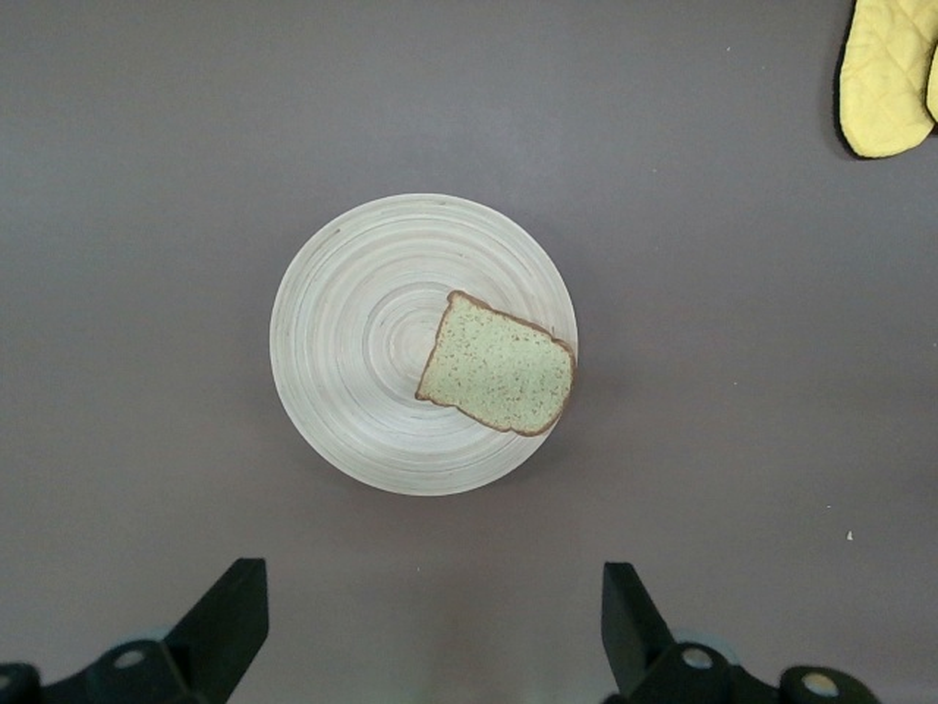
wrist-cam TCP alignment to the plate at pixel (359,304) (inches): left by 4.1, then up by 3.2
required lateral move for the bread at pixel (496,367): right
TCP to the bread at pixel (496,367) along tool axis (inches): 15.3
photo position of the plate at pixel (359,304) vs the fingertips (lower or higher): higher
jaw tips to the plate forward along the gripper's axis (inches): 16.0
